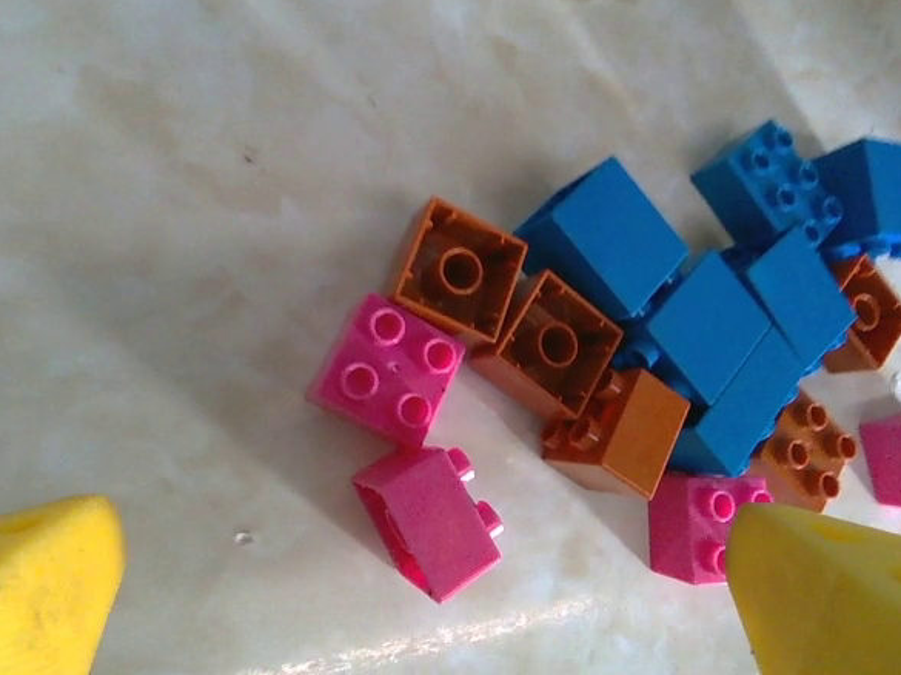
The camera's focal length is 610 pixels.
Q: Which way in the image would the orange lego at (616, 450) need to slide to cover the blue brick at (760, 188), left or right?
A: right
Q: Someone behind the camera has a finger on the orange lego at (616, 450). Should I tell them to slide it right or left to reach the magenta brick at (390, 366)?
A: left
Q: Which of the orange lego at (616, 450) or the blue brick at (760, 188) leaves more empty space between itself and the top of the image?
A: the orange lego
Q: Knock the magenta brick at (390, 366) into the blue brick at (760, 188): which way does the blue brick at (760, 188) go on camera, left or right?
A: right
